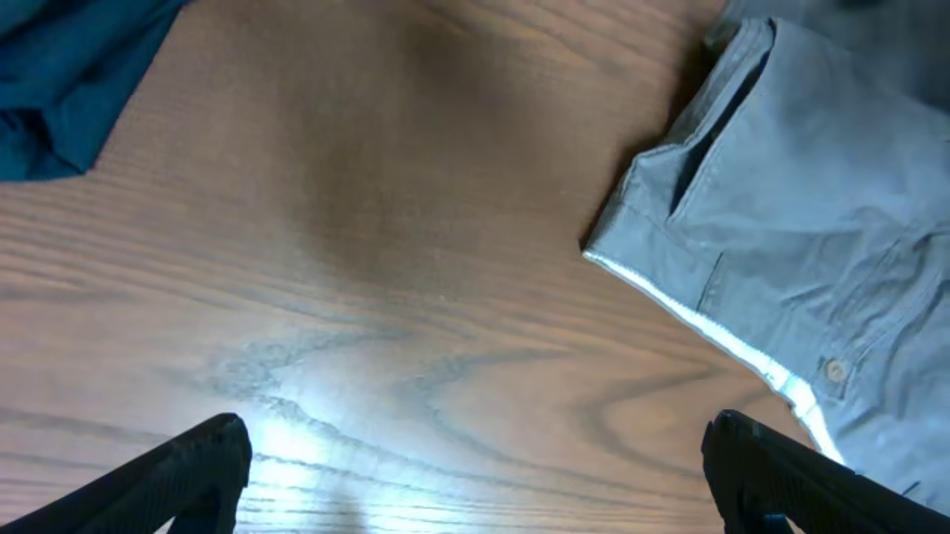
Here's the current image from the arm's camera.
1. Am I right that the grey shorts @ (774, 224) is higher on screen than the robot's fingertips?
yes
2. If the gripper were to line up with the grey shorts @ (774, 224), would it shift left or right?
right
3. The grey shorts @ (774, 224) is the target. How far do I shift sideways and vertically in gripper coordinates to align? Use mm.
209 millimetres right, 49 millimetres down
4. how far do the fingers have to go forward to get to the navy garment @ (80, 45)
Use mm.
174 millimetres
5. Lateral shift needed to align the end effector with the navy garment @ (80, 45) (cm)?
18.4 centimetres left
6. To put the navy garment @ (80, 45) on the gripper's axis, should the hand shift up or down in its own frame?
up
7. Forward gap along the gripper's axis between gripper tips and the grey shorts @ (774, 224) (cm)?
24.7 centimetres
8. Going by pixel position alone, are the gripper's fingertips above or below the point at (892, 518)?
above
